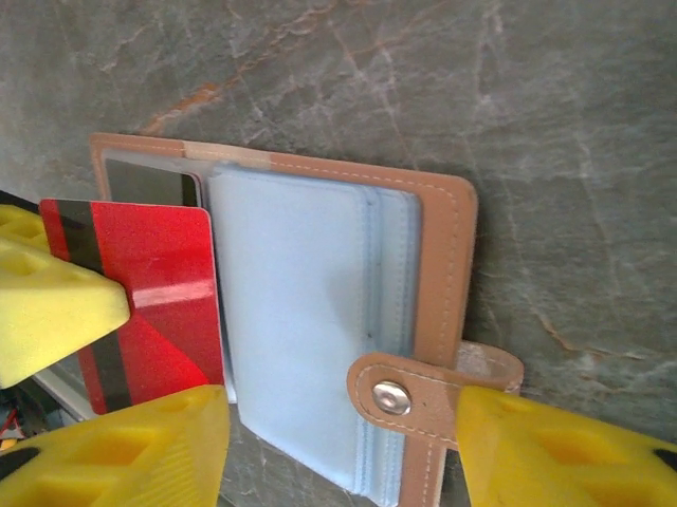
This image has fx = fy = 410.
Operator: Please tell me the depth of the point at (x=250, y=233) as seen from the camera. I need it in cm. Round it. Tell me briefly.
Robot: About 12 cm.
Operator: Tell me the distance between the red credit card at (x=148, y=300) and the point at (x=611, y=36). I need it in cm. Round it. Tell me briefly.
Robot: Somewhere around 14 cm.
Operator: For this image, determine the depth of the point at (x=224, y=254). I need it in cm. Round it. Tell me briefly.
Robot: Close to 13 cm.
